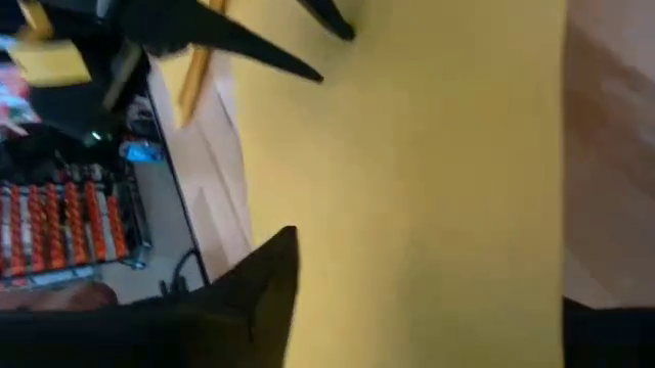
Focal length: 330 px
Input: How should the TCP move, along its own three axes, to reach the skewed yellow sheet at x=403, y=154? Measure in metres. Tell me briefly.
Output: 0.024 m right, 0.016 m up and 0.050 m forward.
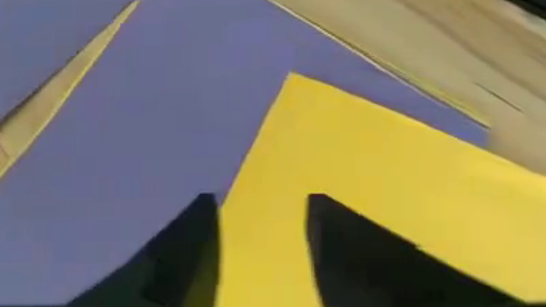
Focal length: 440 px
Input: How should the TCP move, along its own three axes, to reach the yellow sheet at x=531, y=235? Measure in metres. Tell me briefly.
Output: 0.152 m right, 0.075 m down and 0.108 m forward.
